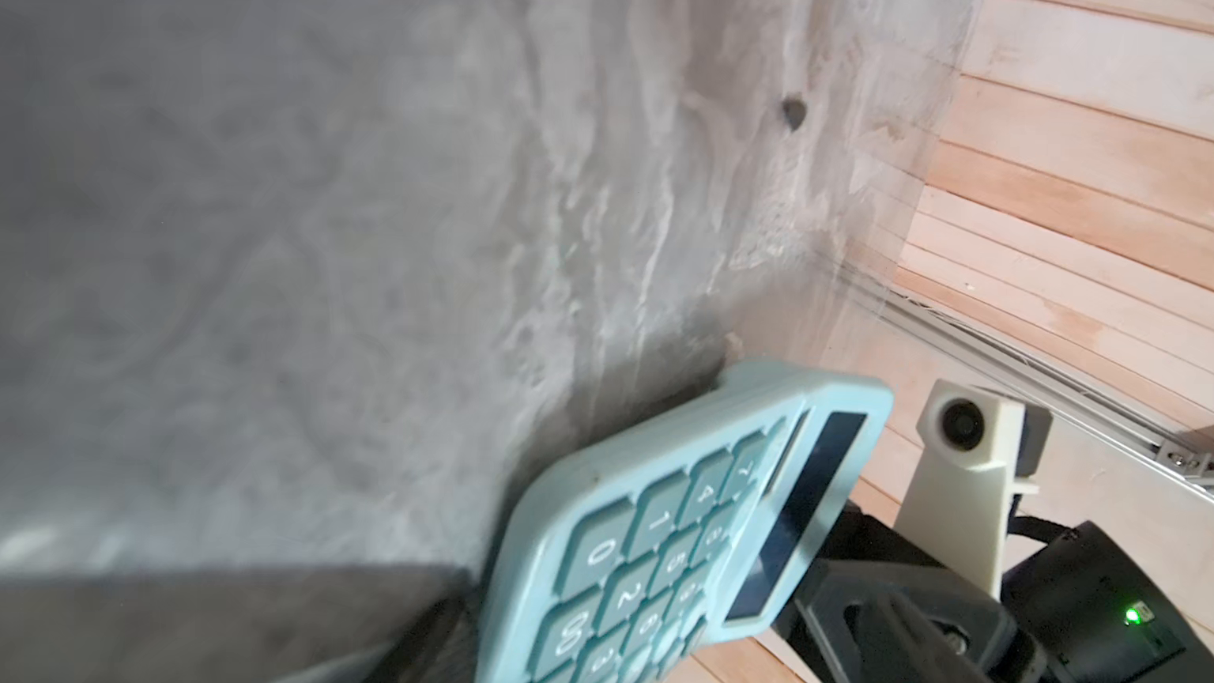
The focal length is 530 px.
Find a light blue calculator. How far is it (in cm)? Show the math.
Pixel: (662, 541)
Endpoints: (476, 677), (884, 386)
Apparent size = sqrt((884 - 476)^2 + (677 - 386)^2) = 501 px
Actual size: about 11.1 cm
Distance from the camera = focal length * actual size / apparent size = 530 * 11.1 / 501 = 11.7 cm
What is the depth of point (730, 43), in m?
0.084
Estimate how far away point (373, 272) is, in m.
0.051
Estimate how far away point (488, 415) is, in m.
0.078
